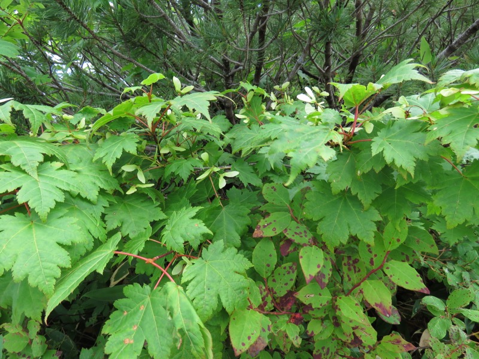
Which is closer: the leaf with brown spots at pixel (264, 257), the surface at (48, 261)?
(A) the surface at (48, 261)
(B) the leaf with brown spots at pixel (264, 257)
(A) the surface at (48, 261)
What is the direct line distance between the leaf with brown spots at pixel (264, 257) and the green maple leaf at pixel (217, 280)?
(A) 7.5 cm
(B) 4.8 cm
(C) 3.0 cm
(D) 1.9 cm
(A) 7.5 cm
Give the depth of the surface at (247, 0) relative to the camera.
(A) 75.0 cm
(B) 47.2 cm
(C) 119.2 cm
(B) 47.2 cm
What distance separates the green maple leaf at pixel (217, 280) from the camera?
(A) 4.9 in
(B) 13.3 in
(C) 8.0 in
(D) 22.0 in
(B) 13.3 in
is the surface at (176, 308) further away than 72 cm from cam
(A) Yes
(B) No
(B) No
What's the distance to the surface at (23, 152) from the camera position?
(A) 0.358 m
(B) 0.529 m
(A) 0.358 m
